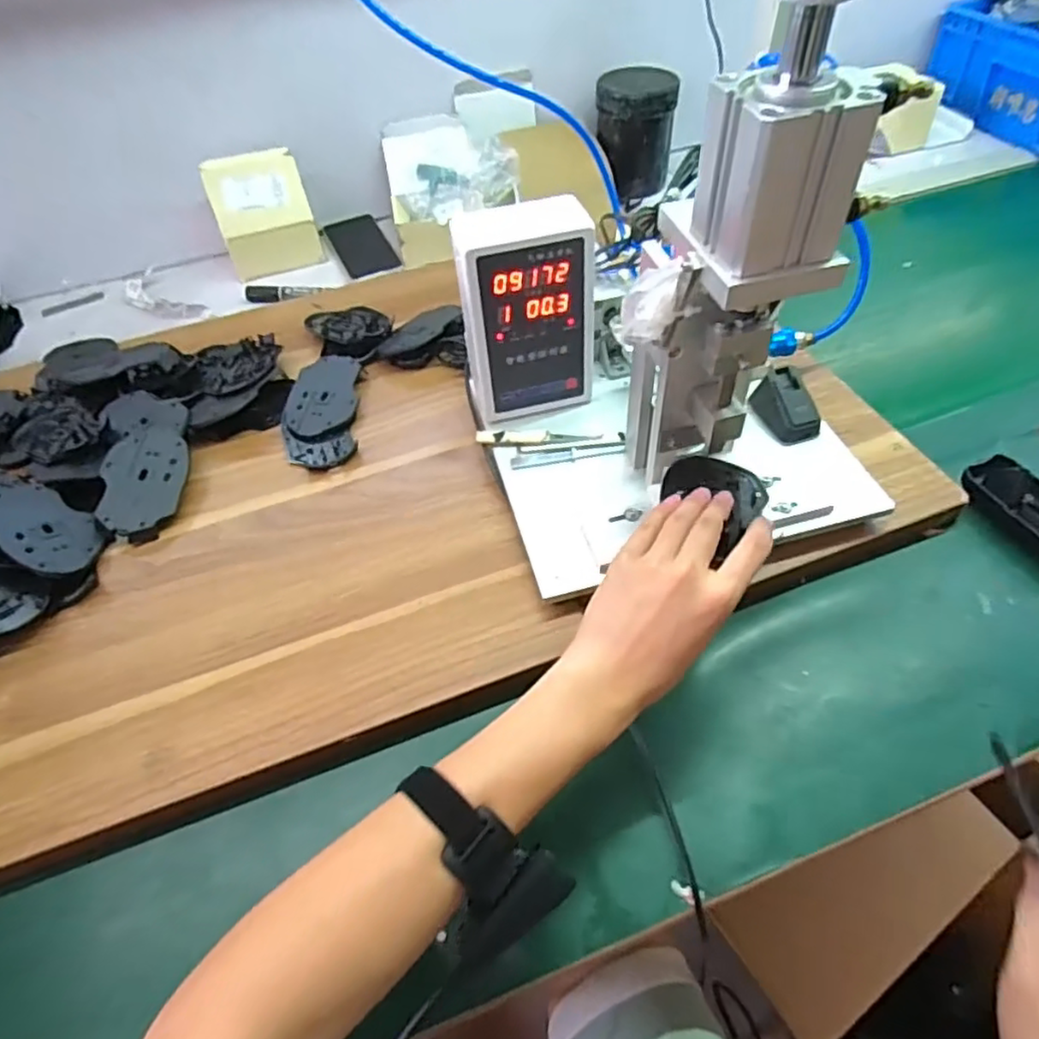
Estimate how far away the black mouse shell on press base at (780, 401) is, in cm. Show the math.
Edges: (770, 370), (813, 439)
Physical span across the view ≈ 7.4 cm
Apparent span = sqrt((813 - 770)^2 + (439 - 370)^2) = 81 px
Focal length ≈ 660 px
Distance = focal length * physical span / apparent span = 660 * 7.4 / 81 = 60.3 cm
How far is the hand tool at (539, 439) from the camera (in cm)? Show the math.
Edges: (476, 438), (600, 438)
Physical span across the view ≈ 11.6 cm
Apparent span = 600 - 476 = 124 px
Distance = focal length * physical span / apparent span = 660 * 11.6 / 124 = 61.7 cm
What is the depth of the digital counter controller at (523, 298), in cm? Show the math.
Edges: (519, 203), (545, 414)
Physical span across the view ≈ 19.2 cm
Apparent span = sqrt((545 - 519)^2 + (414 - 203)^2) = 213 px
Distance = focal length * physical span / apparent span = 660 * 19.2 / 213 = 59.5 cm
